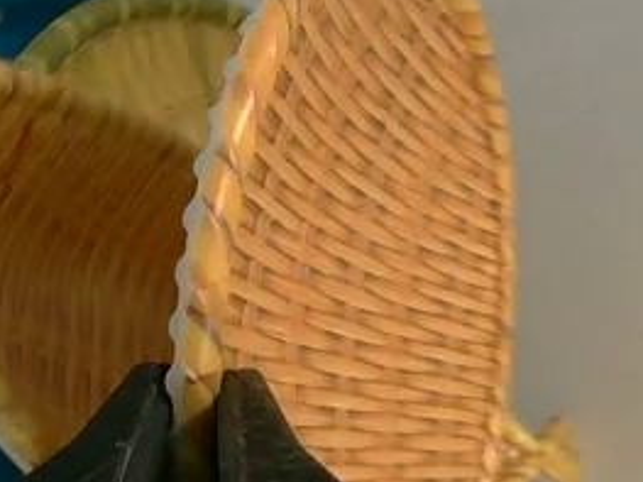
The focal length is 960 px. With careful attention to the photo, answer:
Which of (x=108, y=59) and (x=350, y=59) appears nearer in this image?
(x=350, y=59)

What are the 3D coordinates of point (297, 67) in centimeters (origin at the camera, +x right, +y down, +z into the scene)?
(-0.5, -3.0, 16.8)

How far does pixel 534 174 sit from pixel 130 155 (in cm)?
18.8

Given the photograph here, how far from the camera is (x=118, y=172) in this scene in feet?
0.638

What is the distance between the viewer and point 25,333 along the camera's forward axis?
0.178 meters

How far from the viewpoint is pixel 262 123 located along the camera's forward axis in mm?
161

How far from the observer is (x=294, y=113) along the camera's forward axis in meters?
0.169

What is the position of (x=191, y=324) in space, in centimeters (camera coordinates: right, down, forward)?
(-1.8, 1.1, 13.0)

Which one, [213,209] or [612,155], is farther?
[612,155]

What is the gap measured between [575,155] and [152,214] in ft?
0.603

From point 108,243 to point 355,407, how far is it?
0.204 ft

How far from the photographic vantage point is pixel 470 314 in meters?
0.249

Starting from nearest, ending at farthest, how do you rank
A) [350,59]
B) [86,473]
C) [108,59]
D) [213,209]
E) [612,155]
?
[86,473]
[213,209]
[350,59]
[108,59]
[612,155]

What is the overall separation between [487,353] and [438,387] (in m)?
0.026

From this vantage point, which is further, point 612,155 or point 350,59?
point 612,155

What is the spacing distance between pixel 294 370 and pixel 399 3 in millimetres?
80

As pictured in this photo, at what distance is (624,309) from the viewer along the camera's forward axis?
1.049 ft

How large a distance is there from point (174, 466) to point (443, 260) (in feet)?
0.402

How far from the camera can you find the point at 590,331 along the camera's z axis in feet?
1.069

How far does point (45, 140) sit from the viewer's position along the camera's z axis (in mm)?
182

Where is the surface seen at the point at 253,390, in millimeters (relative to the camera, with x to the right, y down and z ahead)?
(-9, 20, 128)

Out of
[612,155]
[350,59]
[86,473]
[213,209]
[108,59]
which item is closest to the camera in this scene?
[86,473]

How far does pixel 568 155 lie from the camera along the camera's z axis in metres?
0.338
